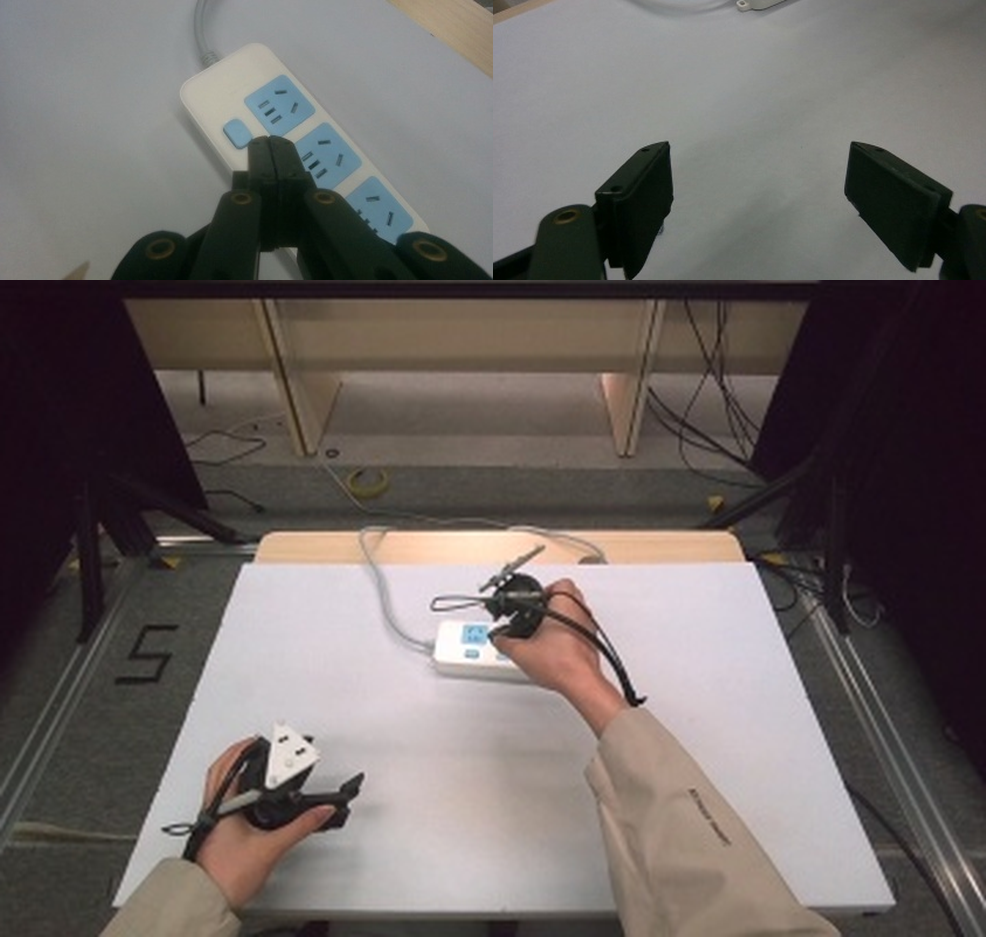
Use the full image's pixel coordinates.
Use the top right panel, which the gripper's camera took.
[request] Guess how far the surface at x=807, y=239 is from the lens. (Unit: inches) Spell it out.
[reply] five inches
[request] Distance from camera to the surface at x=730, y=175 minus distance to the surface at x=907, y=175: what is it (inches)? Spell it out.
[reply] three inches
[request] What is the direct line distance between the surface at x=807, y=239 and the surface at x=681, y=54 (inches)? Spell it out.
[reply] seven inches
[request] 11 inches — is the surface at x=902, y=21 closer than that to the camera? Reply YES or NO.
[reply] YES
